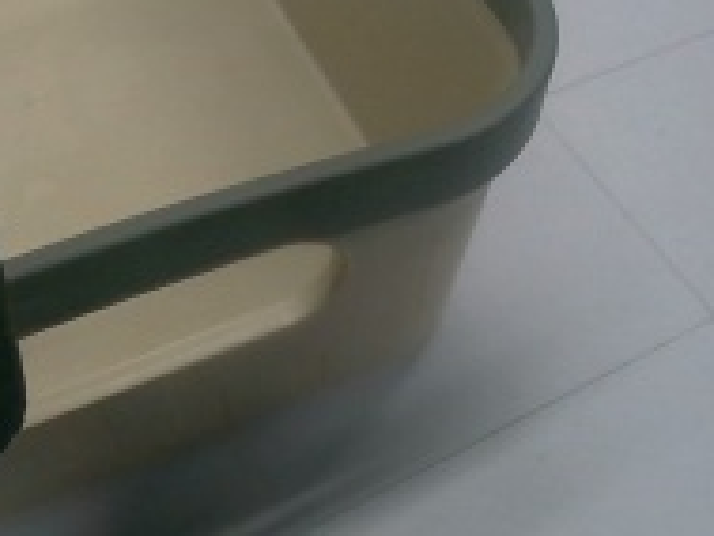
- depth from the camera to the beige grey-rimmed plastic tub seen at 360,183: 135 mm
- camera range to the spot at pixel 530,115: 150 mm
